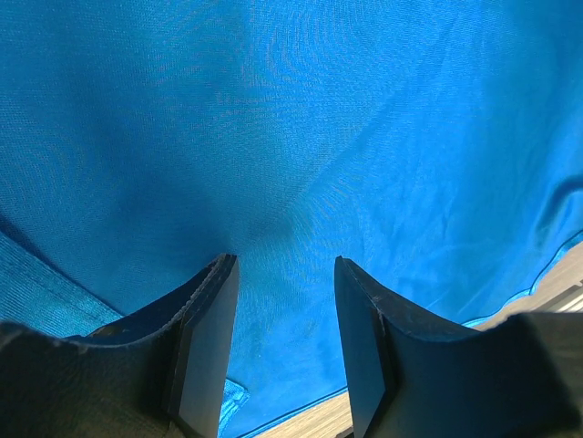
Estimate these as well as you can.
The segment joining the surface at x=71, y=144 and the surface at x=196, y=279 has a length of 5.4 centimetres.
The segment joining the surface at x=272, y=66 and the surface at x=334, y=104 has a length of 3.1 centimetres.
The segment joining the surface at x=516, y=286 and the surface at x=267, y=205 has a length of 30.0 centimetres.
